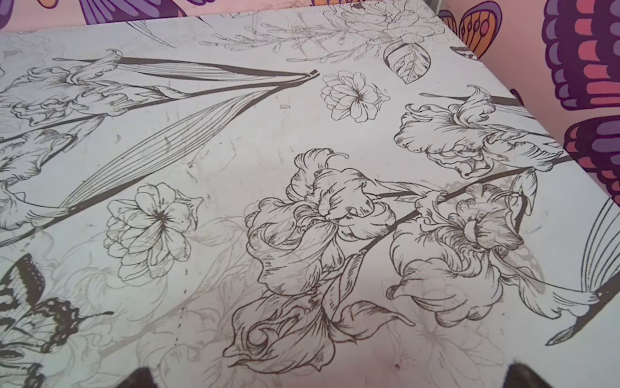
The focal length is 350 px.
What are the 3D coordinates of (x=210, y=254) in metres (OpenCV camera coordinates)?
(-0.055, 0.031, 0.205)

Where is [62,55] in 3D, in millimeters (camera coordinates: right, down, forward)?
(-217, -114, 323)

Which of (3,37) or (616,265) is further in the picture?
(3,37)

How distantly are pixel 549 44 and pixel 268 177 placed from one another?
27.0 centimetres

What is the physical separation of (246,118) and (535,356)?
0.757ft

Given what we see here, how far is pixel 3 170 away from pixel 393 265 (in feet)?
0.836

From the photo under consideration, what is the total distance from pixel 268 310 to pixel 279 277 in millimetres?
18

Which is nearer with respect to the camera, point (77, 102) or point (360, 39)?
point (77, 102)

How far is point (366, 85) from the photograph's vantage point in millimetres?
305

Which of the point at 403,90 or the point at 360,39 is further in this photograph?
the point at 360,39

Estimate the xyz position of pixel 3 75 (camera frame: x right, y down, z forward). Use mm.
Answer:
(-249, -91, 303)

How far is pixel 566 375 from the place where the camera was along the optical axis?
166mm

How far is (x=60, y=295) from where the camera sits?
0.191 m

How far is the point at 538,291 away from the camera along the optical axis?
0.627 ft

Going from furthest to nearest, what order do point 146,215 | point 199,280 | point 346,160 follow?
1. point 346,160
2. point 146,215
3. point 199,280

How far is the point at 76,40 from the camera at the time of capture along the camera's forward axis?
33.5 centimetres

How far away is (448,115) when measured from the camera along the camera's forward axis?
11.14 inches

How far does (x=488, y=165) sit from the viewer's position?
0.249m

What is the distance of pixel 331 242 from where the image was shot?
211 mm

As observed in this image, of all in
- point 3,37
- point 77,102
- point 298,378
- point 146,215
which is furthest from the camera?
point 3,37

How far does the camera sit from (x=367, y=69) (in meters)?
0.320

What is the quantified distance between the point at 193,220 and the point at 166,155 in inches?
2.31

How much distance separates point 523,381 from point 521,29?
0.340m
